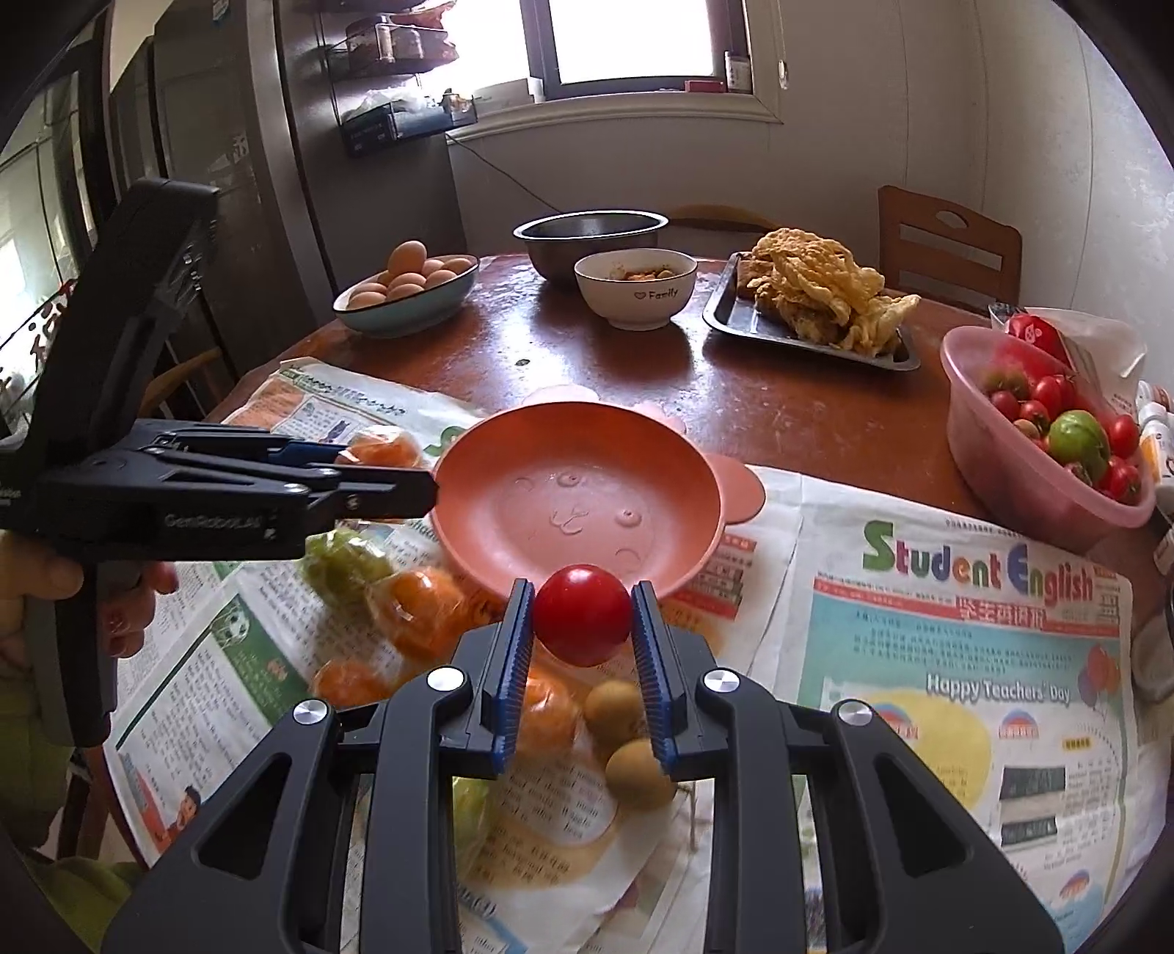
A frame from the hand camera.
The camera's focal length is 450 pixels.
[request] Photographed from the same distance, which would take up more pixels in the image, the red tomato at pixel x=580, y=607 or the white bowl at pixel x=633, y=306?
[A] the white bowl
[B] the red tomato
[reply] A
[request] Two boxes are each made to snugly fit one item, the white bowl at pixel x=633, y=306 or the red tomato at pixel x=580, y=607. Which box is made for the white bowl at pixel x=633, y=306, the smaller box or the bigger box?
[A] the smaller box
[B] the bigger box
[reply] B
